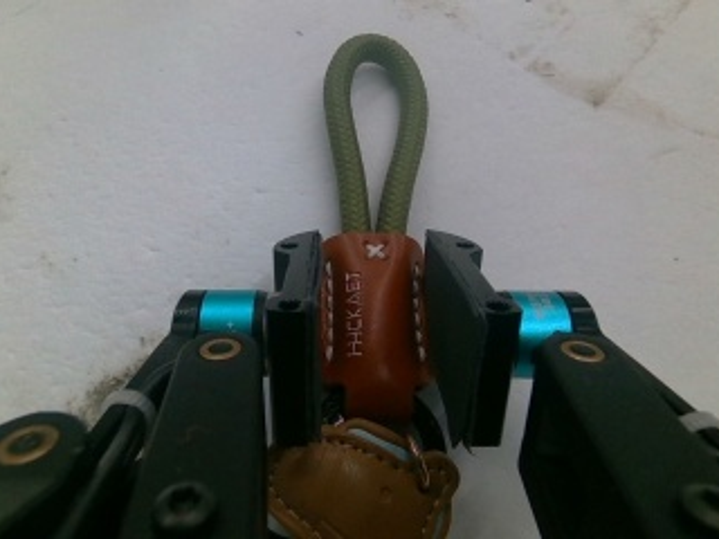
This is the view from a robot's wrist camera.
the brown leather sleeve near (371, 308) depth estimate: 9 centimeters
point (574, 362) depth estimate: 7 centimeters
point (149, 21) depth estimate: 15 centimeters
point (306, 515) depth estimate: 8 centimeters
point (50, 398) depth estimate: 10 centimeters
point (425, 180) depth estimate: 13 centimeters
